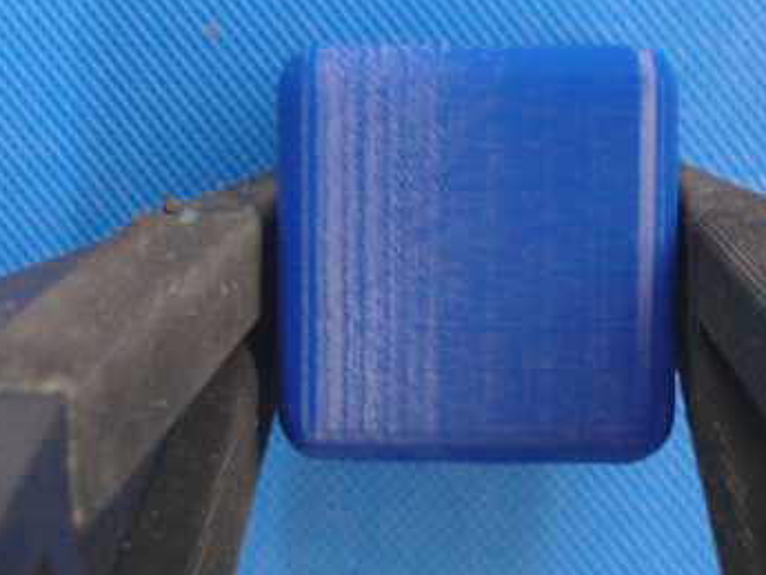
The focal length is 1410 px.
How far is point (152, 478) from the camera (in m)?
0.131
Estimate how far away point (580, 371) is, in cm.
13.3
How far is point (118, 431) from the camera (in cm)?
10.0
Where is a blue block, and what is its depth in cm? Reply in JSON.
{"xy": [478, 200], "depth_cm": 13.3}
